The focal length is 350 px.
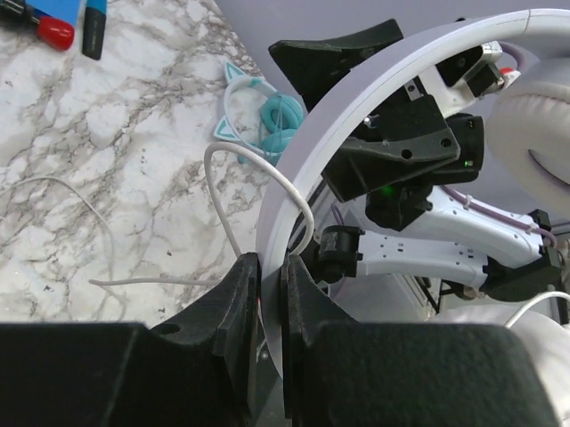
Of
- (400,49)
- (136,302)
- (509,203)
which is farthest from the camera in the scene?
(509,203)

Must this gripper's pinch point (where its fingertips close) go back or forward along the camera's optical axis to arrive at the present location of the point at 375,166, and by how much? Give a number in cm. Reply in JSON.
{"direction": "forward", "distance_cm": 12.1}

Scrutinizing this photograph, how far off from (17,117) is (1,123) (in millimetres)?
18

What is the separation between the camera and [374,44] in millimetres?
290

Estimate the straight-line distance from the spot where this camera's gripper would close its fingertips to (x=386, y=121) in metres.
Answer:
0.197

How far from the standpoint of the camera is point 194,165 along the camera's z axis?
22.47 inches

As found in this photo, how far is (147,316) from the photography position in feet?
1.484

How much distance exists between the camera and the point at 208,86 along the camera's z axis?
0.640 m

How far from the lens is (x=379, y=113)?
0.305 m

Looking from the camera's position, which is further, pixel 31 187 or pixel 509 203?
pixel 509 203

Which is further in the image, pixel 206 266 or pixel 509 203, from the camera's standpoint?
pixel 509 203

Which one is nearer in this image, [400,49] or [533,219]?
[400,49]

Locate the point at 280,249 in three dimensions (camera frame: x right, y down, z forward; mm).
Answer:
(-3, 11, 125)

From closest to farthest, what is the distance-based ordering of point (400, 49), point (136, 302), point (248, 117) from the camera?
point (400, 49) < point (136, 302) < point (248, 117)

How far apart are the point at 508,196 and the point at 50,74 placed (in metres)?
0.851

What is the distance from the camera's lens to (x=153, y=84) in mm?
552

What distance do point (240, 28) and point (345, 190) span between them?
62.5cm

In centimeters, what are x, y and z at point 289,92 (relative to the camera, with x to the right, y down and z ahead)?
(0.2, -28.8, 79.7)

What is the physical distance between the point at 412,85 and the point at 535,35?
0.189 meters

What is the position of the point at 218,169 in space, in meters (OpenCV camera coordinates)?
(-0.120, -0.084, 0.606)

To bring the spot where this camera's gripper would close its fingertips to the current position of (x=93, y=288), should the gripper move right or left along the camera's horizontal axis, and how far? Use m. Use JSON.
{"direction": "left", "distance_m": 0.225}

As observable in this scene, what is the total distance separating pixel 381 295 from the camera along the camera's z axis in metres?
0.892

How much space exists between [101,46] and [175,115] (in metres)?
0.136

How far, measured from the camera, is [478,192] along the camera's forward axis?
0.771 m

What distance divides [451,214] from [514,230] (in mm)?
99

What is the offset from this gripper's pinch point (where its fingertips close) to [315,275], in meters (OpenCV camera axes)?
(0.055, 0.081, 0.460)

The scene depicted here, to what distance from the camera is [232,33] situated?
28.83 inches
